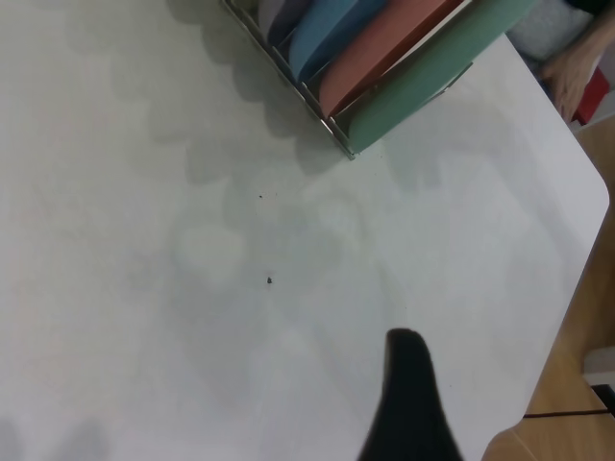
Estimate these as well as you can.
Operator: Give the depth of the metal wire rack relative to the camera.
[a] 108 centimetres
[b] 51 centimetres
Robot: [b] 51 centimetres
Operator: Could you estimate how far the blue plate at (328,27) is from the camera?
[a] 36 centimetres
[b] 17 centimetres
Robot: [a] 36 centimetres
